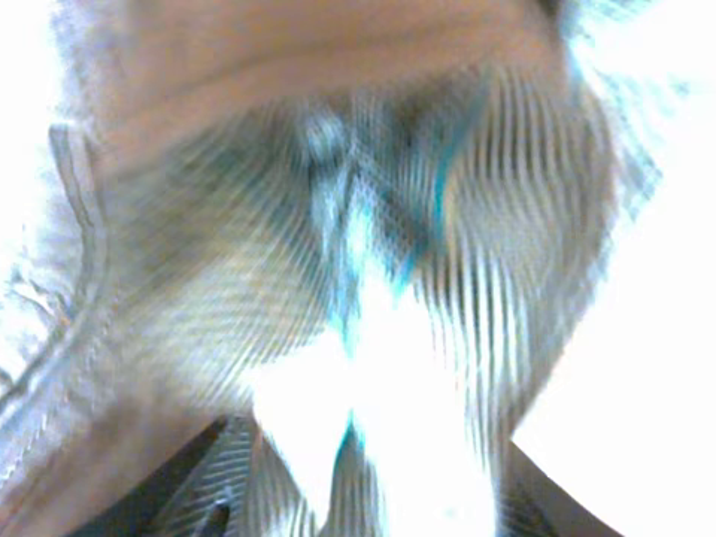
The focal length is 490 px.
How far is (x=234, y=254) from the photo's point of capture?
0.115 metres

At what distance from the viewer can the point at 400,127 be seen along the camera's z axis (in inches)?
4.48

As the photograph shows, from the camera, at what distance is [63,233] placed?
4.67 inches

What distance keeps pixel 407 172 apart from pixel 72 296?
89 millimetres

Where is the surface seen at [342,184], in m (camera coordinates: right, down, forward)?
(-0.004, -0.020, 0.114)

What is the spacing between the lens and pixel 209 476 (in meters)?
0.074

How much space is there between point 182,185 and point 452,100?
0.067 meters

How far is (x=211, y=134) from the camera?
0.371 feet

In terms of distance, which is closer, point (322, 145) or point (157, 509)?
point (157, 509)

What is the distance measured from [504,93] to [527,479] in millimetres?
83

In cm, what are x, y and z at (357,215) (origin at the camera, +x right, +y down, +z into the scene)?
(0.0, -1.2, 11.4)

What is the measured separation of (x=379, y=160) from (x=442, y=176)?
0.015 meters

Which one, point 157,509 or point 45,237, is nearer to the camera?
point 157,509

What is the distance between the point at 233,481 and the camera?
8.8cm

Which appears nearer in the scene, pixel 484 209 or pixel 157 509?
pixel 157 509

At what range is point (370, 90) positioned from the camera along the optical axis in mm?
113

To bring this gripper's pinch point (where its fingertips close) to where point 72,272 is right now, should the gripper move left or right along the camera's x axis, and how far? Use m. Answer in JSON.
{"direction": "left", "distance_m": 0.070}

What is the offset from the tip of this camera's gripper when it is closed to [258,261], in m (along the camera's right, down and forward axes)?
(-0.023, -0.036, 0.020)

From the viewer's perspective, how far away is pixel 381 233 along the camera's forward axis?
0.373 ft

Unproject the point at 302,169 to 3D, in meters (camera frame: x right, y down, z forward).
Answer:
(-0.013, -0.023, 0.114)

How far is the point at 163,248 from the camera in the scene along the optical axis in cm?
11.7

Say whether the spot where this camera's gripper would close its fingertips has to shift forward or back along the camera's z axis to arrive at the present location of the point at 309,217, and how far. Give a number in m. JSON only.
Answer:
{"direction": "forward", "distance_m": 0.020}

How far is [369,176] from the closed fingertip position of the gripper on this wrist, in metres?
0.059
